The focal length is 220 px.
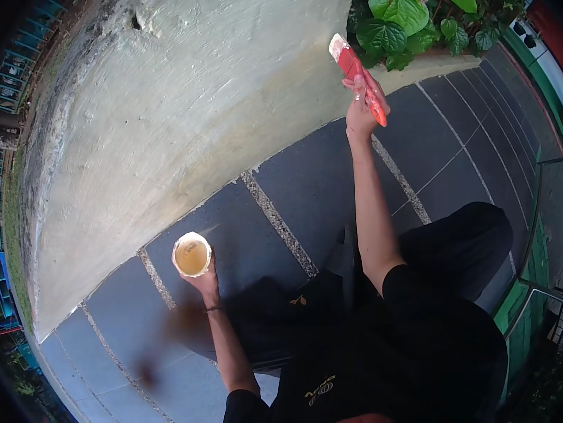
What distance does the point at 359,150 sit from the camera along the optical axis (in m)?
0.35

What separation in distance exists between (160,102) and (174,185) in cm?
24.4

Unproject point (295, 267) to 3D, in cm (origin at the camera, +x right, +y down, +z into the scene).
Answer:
(4.1, 16.3, 61.3)

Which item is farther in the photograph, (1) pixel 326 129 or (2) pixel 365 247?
(1) pixel 326 129

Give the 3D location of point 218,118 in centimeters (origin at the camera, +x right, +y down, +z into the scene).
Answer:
(-11.6, -16.8, 35.7)

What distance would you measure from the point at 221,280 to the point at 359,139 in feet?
1.71

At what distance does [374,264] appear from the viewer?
369 mm

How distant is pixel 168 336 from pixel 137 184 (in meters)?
0.50

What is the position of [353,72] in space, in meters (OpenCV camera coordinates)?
(0.114, -0.226, 0.285)

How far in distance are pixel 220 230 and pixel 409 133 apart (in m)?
0.75

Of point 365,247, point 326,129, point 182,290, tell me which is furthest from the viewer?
point 326,129

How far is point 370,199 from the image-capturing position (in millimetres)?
365

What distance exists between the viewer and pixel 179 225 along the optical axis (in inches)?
24.07

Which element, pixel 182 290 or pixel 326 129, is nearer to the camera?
pixel 182 290

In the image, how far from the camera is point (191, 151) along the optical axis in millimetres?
388

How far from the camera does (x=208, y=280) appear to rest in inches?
17.14

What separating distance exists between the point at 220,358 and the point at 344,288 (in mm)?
357

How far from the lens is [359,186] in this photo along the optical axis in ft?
1.26

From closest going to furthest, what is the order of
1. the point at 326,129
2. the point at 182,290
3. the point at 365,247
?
the point at 365,247 < the point at 182,290 < the point at 326,129

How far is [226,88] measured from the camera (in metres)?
0.30

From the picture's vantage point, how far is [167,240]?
605mm

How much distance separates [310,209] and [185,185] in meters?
0.36
